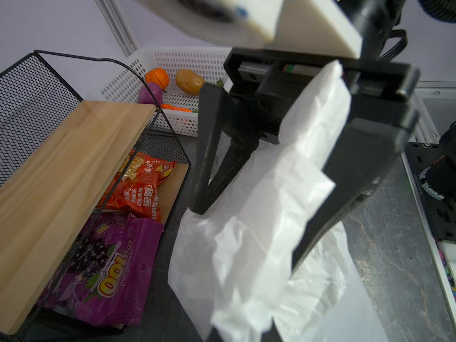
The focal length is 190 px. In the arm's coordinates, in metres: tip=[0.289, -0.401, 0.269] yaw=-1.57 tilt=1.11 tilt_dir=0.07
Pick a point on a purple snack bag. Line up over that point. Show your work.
Purple snack bag: at (101, 291)
Where the gripper would land: (252, 297)
Gap right in the picture: about -0.211 m
Gap up in the picture: about 0.017 m
Picture right, in the arm's axes = (cos(yaw), sin(yaw)) = (cos(-1.57), sin(-1.57)) = (0.001, -1.000)
Picture up, in the arm's axes = (-sin(yaw), cos(yaw)) = (1.000, 0.001)
Move = gap right * picture right + gap up * picture up = -0.211 * (0.001, -1.000) + 0.017 * (1.000, 0.001) = (0.017, 0.211) m
Goal = tip + move = (0.289, -0.401) + (0.017, 0.211) = (0.306, -0.190) m
Distance to move = sqrt(0.017^2 + 0.211^2) = 0.212 m
Lined up before moving (within 0.02 m)? 0.212 >= 0.02, so no
